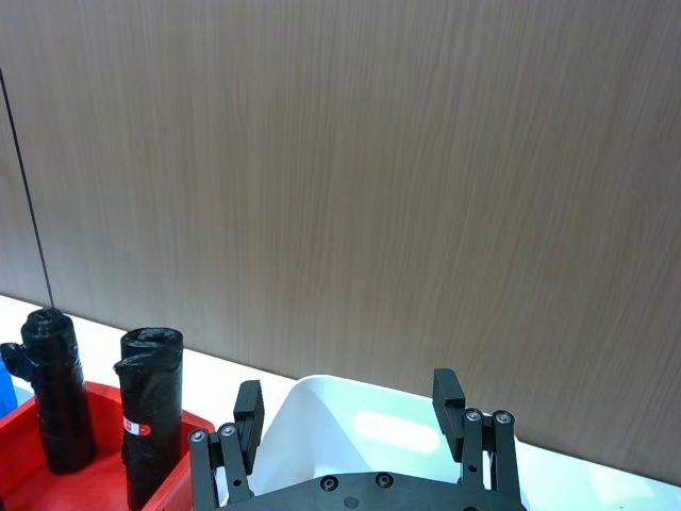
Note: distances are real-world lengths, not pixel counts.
point (18,312) / point (444,188) distance ... 65.3 cm.
depth order point (312,15) vs point (387,262) - farther ... Point (387,262).
distance between point (410,345) and point (559,319) ... 15.9 cm.
straight-line distance point (349,43) to point (312,15) ... 4.2 cm.
